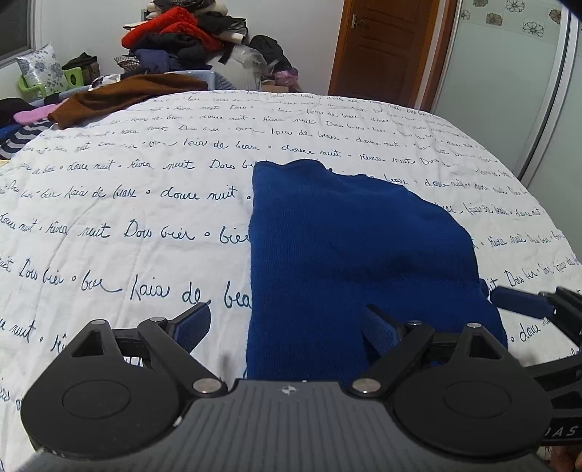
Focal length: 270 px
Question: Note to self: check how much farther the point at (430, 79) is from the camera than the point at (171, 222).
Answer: 35.9 inches

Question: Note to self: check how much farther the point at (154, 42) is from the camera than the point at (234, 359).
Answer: 38.8 inches

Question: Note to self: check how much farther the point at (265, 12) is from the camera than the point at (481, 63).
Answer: 31.8 inches

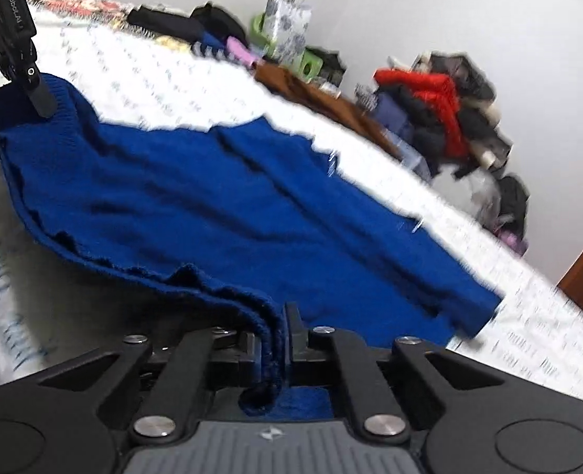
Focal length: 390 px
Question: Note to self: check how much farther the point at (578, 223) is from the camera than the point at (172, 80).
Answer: 52.7 inches

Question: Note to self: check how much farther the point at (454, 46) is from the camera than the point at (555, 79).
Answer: 15.0 inches

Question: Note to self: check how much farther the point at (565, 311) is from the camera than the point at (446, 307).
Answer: 11.3 inches

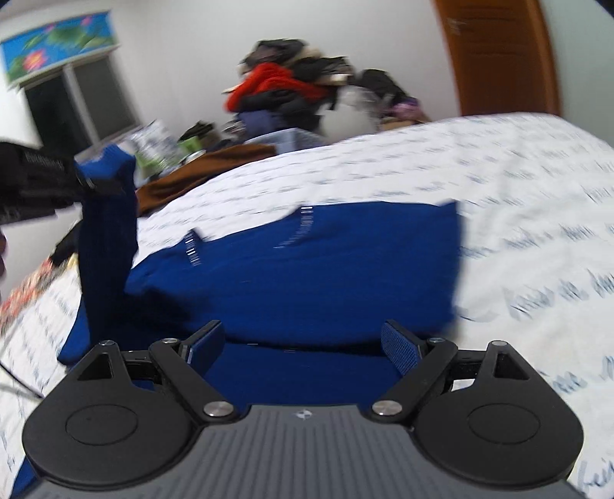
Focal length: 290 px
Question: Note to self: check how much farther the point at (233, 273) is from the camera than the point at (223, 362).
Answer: 3.6 inches

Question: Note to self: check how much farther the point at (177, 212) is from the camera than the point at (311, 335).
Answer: 15.1 inches

